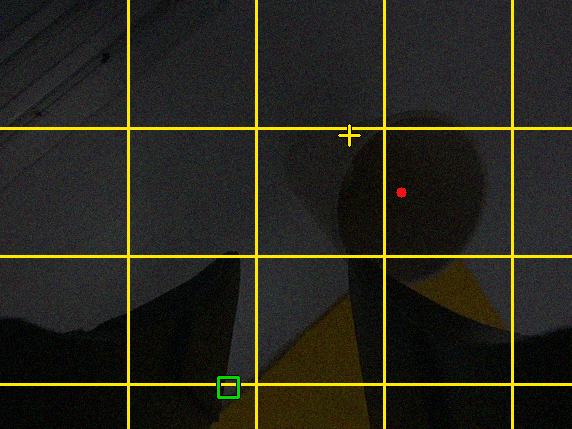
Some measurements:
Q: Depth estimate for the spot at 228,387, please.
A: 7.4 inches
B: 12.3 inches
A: B
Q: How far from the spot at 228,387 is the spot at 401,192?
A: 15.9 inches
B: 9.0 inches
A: B
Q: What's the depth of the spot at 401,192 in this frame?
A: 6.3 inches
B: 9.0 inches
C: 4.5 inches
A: B
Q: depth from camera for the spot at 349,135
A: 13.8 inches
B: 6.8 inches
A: B
